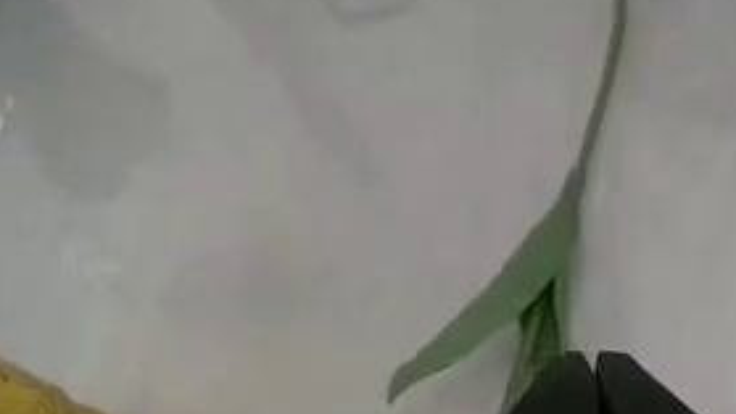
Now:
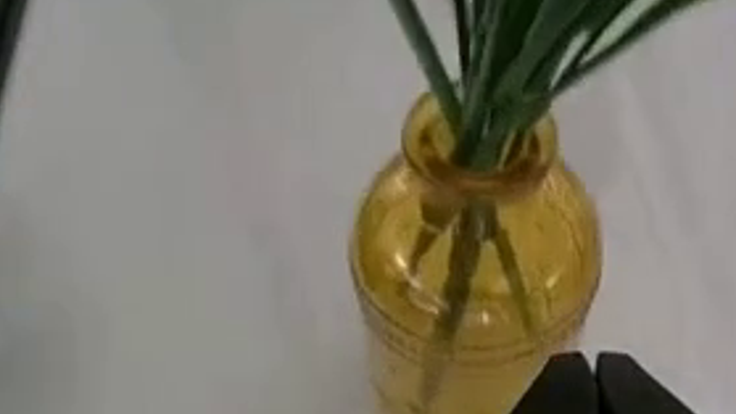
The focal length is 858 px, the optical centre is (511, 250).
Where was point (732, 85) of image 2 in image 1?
[437, 186]
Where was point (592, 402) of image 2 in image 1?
on the gripper
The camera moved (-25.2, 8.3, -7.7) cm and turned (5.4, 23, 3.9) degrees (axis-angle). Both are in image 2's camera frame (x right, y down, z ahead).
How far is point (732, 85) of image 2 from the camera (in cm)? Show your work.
Same point in image 1: (437, 186)
Lens distortion: small
Corrected for the turn = (437, 186) rotated by (-5.4, -23, -3.9) degrees = (55, 284)
Shift in x = 55 - 732 = -677 px
Pixels from centre = 55 - 511 = -456 px
Depth = (focal length * move right - pixels from centre * move ahead) / shift = (858 * (-25.2) - (-456) * (-7.7)) / (-677) = (-21621.6 - 3511.2) / (-677) = -25132.8 / (-677) = 37.1 cm
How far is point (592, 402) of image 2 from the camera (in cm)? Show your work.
Same point in image 1: it moves with the camera, so can't triangulate
Estimated depth: about 8.9 cm
